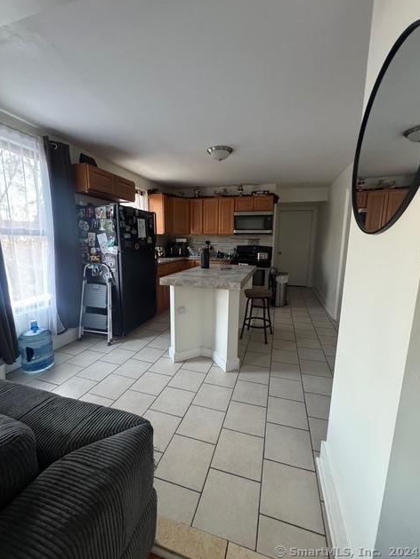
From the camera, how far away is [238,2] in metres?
1.12

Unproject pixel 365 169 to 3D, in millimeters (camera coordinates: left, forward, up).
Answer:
(-665, 1008, 473)

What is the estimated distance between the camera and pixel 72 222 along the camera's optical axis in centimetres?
275

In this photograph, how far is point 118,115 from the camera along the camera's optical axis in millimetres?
2189

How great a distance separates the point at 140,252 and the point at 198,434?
2379 mm

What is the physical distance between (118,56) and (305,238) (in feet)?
17.8

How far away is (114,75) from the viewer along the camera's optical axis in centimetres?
163

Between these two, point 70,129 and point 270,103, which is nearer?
point 270,103

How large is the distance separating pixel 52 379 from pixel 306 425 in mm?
2213

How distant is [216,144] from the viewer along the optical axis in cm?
284

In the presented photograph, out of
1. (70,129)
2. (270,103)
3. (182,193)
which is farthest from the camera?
(182,193)

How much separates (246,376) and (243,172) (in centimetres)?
334

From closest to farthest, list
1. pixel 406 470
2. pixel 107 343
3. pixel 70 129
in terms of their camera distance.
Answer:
pixel 406 470 < pixel 70 129 < pixel 107 343

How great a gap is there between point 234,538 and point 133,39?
2.58m

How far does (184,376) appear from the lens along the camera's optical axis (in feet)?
7.41

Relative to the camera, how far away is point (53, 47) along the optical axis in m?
1.40

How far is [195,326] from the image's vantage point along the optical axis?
2594 mm

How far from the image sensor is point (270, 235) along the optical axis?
16.1 ft

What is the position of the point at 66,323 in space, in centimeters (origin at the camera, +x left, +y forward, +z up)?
(171, 283, -52)

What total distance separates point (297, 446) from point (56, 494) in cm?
143

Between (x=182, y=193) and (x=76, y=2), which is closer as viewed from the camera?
(x=76, y=2)

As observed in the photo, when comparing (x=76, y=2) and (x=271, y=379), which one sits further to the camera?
(x=271, y=379)

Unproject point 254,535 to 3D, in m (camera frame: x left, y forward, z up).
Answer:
(-0.20, 1.06, -1.14)
